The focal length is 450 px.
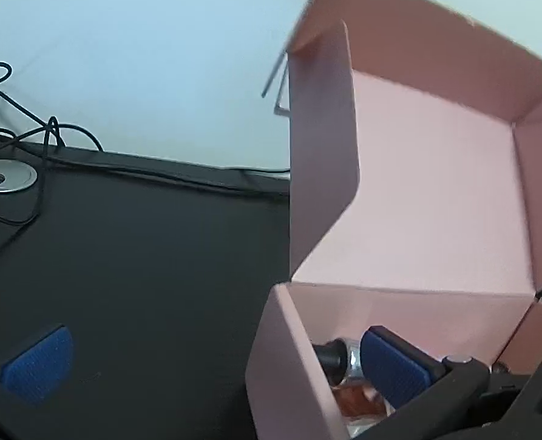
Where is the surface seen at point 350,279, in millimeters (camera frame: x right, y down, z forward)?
(35, 26, 194)

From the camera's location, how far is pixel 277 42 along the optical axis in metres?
0.42

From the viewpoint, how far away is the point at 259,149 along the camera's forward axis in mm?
467

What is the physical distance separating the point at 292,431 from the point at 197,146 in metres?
0.35

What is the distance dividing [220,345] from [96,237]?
0.377ft

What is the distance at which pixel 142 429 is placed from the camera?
0.17 metres

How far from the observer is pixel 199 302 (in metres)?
0.25

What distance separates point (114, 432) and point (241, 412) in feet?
0.19

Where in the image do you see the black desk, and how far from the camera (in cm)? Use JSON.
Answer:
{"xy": [124, 263], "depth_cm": 26.3}

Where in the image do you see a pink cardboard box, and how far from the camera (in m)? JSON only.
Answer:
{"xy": [426, 190], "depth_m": 0.223}

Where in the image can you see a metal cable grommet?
[0, 177]

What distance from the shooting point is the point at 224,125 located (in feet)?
1.46

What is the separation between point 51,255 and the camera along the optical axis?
0.25 meters

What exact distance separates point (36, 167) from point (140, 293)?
0.17 m

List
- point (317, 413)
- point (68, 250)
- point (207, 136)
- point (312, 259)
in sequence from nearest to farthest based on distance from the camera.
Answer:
point (317, 413) → point (312, 259) → point (68, 250) → point (207, 136)

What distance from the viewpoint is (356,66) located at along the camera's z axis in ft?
0.73

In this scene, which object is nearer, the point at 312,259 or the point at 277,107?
the point at 312,259

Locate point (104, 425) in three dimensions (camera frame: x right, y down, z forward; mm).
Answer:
(-65, 83, 160)

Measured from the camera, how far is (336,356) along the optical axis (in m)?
0.19

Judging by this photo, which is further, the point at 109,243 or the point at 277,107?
the point at 277,107
